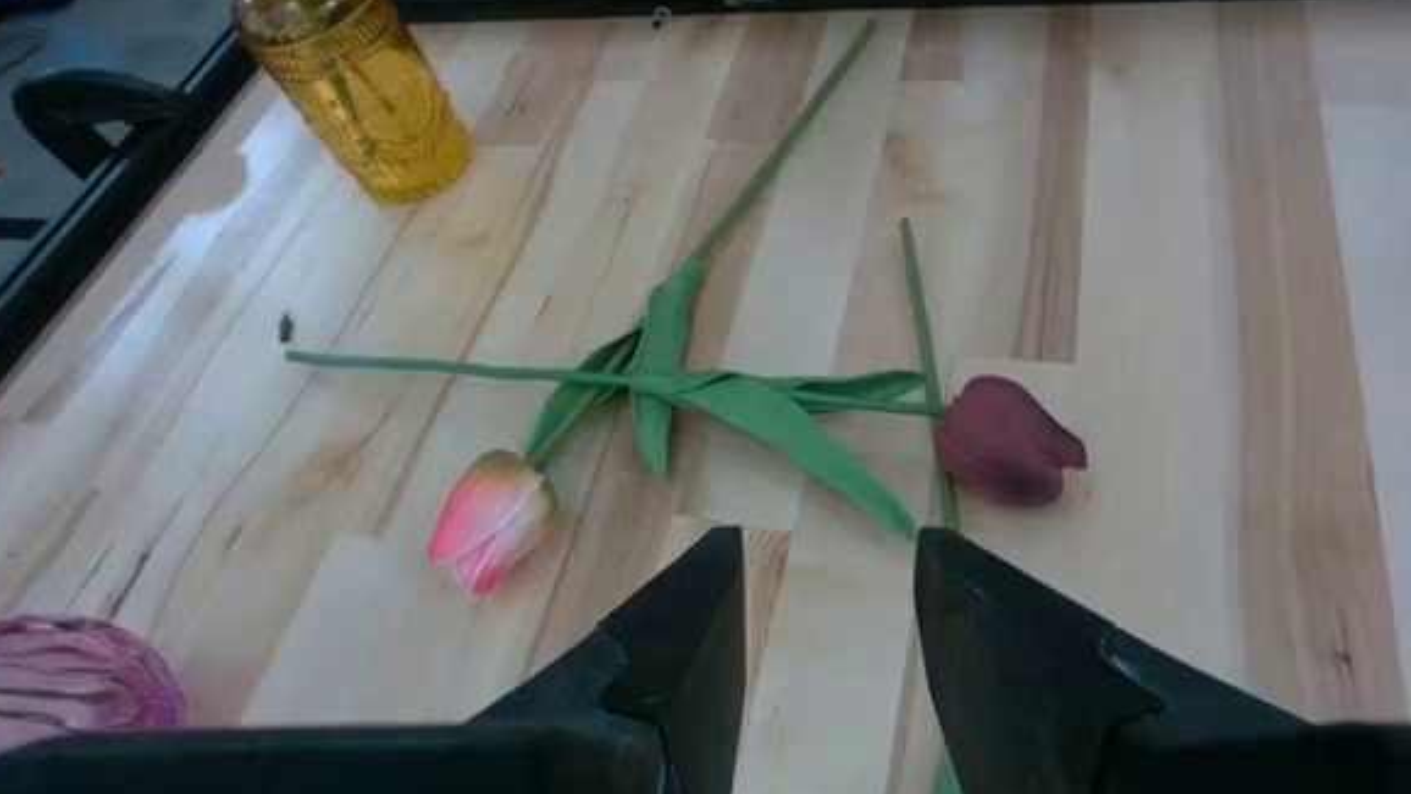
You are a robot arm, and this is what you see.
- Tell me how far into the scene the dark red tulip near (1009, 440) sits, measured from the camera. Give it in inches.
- It's 9.6 in away.
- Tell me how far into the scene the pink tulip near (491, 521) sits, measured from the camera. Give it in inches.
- It's 10.3 in away.
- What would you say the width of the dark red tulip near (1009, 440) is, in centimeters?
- Looks like 4.5 cm.
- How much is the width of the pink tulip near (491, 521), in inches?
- roughly 1.7 in
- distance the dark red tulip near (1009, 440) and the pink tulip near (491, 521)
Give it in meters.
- It comes to 0.168 m.
